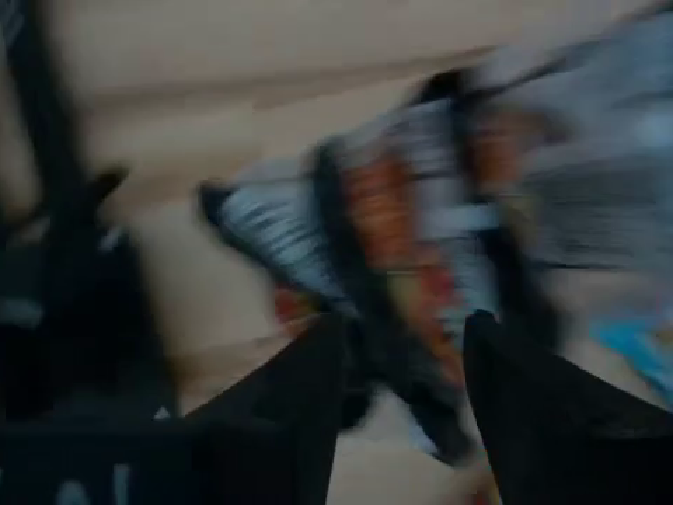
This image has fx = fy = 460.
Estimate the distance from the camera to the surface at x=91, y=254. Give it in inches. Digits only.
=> 9.6
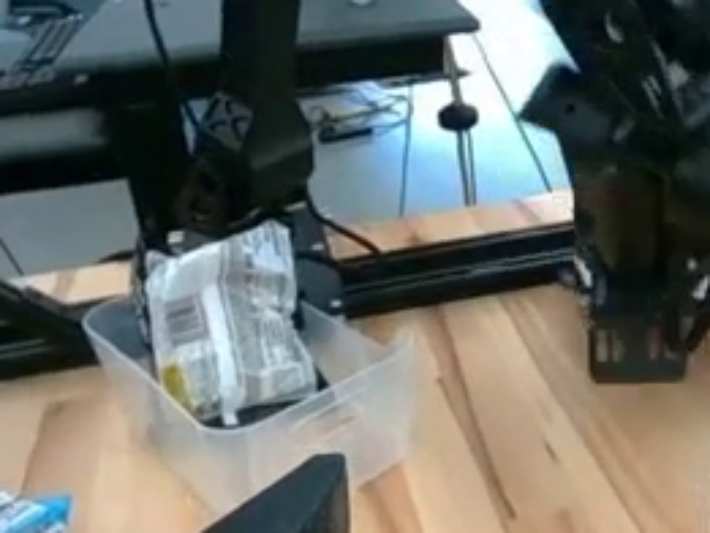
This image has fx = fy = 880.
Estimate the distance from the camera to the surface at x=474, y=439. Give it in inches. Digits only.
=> 21.5
